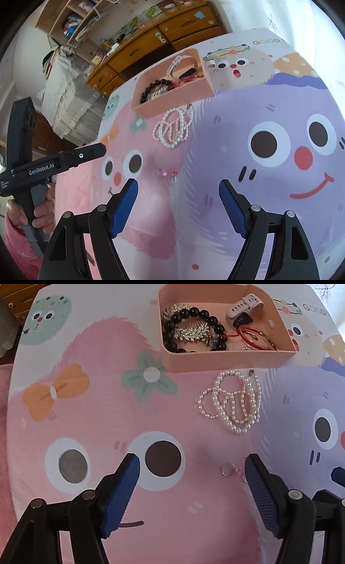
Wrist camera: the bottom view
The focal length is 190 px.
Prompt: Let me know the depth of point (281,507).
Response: 6.7 centimeters

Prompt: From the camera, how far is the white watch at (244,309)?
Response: 21.3 centimeters

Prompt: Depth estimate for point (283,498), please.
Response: 7.1 centimeters

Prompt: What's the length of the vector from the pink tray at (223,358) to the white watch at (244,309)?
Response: 8.2 centimeters

